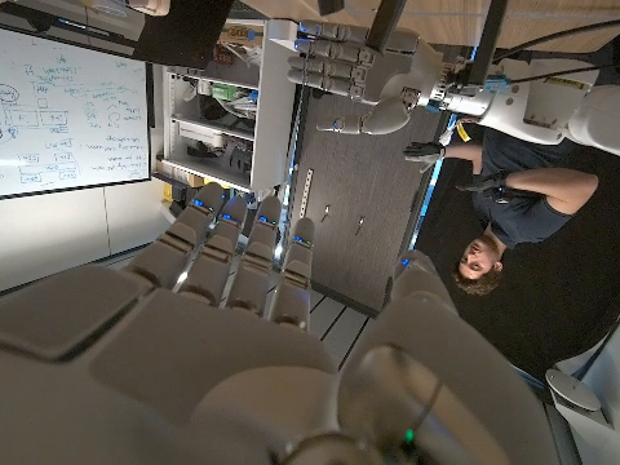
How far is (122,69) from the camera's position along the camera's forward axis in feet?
5.73

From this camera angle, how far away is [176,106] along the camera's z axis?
85.75 inches

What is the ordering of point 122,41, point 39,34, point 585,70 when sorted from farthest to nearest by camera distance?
point 122,41
point 39,34
point 585,70

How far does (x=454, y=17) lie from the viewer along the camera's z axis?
0.56 metres

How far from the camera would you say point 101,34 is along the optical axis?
1606 mm

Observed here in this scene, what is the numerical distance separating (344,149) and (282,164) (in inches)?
19.29

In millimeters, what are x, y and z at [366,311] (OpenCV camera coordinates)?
(445, 590, 2298)

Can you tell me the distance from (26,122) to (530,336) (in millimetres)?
3077

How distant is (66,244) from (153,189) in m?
0.70

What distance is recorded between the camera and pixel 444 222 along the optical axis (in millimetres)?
1868

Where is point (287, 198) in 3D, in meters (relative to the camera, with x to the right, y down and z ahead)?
(-0.190, -0.258, 2.357)

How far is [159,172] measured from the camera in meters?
2.25

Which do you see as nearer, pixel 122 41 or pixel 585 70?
pixel 585 70

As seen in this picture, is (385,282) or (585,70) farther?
(385,282)

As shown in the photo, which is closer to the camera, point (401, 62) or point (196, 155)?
point (401, 62)

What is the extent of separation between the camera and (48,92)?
4.816ft

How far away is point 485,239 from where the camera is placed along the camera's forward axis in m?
1.38

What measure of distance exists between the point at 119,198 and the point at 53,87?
2.538ft

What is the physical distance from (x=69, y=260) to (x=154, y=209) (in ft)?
2.24

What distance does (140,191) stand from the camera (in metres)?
2.21

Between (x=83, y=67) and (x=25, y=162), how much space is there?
0.57 metres

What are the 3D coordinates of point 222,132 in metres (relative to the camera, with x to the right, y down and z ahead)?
(-0.632, -0.664, 2.053)

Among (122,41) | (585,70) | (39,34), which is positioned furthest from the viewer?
(122,41)
